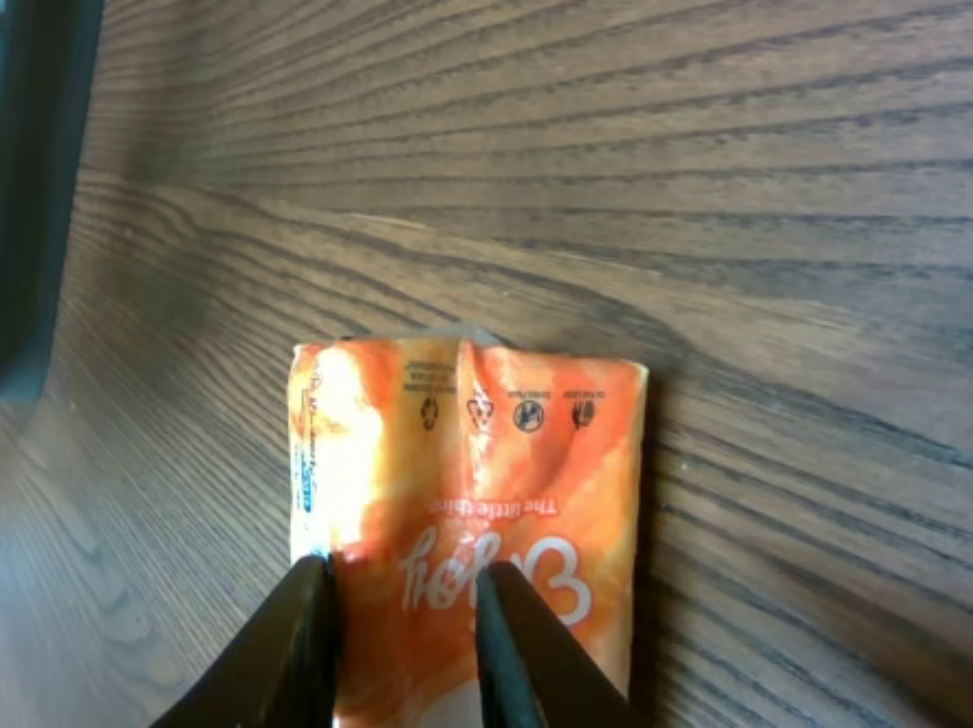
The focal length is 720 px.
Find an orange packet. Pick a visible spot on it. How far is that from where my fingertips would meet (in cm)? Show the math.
Where the fingertips would meet: pixel (412, 595), depth ≈ 9.5 cm
Orange packet: pixel (467, 443), depth ≈ 9.9 cm
Ahead = object depth − fingertip depth = 9.9 − 9.5 = 0.4 cm
Right of the fingertips ≈ 0.8 cm
Down from the fingertips ≈ -2.0 cm
Straight-line distance = √(ahead² + right² + down²) = √(0.4² + 0.8² + (-2.0)²) = 2.2 cm
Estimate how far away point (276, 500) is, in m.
0.206
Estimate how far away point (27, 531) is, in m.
0.413
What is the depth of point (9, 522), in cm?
44.8
